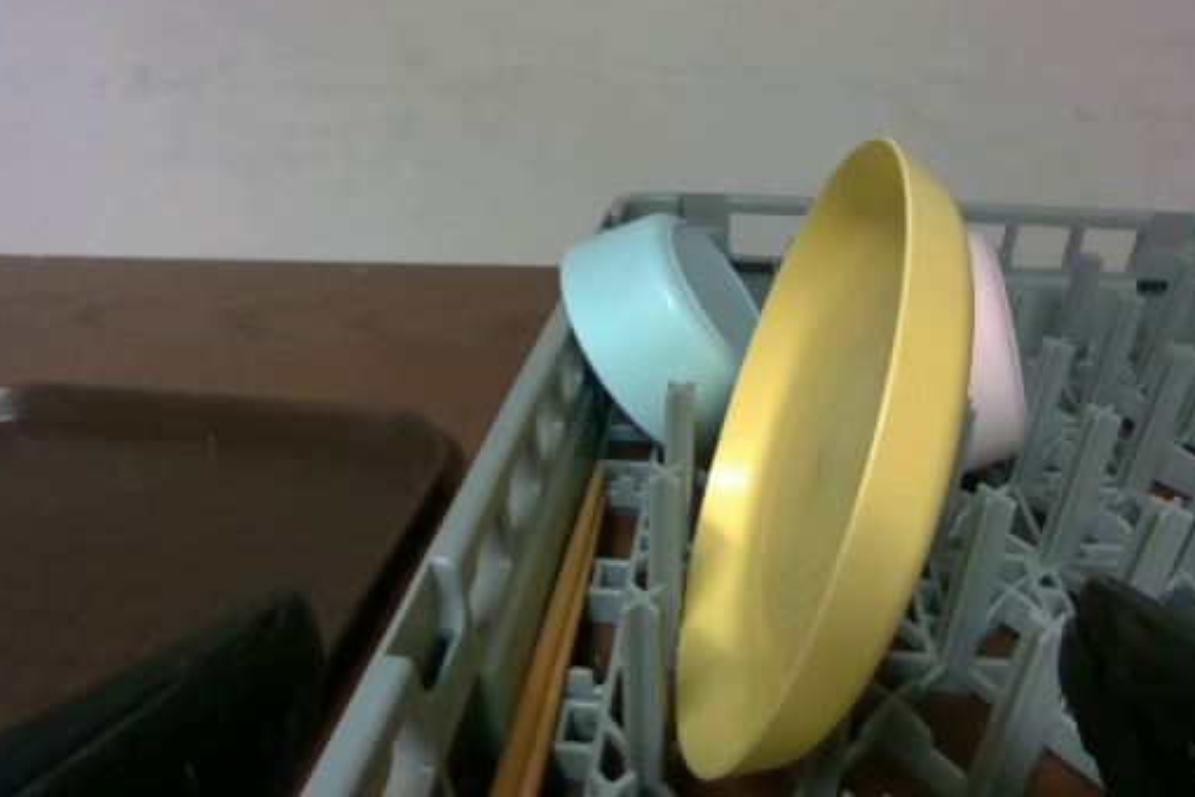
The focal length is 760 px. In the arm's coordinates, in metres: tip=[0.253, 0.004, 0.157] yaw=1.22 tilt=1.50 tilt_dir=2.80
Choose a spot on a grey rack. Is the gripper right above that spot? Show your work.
Grey rack: at (465, 598)
Where the gripper would land: below the picture
Offset right in the picture: about -0.061 m
Offset up in the picture: about 0.085 m
Picture right, in the arm's axes = (cos(yaw), sin(yaw)) = (cos(1.22), sin(1.22)) = (0.344, 0.939)
Picture up, in the arm's axes = (-sin(yaw), cos(yaw)) = (-0.939, 0.344)
Move = offset right * picture right + offset up * picture up = -0.061 * (0.344, 0.939) + 0.085 * (-0.939, 0.344) = (-0.101, -0.028) m
New position = tip + move = (0.253, 0.004) + (-0.101, -0.028) = (0.152, -0.024) m
Length of the move = sqrt((-0.101)^2 + (-0.028)^2) = 0.105 m
Lined up (within 0.02 m)? 0.105 >= 0.02, so no
